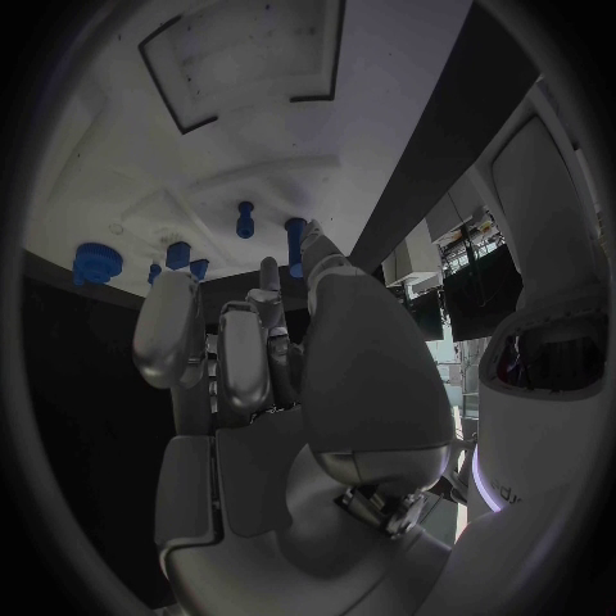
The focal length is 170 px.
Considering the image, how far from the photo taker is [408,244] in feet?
4.32

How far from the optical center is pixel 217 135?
7.1 centimetres

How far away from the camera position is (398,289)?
166.2 cm

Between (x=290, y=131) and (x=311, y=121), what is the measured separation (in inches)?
0.50

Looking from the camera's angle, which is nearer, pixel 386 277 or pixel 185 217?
pixel 185 217

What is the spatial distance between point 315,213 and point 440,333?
1.59m

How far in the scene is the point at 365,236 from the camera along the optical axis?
0.23 m

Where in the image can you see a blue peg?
(297, 239)

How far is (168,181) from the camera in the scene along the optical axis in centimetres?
8.3

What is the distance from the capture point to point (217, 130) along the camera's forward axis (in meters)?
0.07

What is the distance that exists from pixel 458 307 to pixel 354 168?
122.5cm

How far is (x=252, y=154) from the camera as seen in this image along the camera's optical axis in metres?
0.09

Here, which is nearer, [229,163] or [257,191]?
[229,163]

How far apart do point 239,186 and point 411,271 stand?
61.75 inches

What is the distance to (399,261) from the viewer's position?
1.44m

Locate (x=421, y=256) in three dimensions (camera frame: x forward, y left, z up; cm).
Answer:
(133.5, -107.1, 37.5)

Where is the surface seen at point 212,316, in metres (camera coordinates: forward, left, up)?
(0.498, 0.289, -0.023)

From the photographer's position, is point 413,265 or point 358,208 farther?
point 413,265
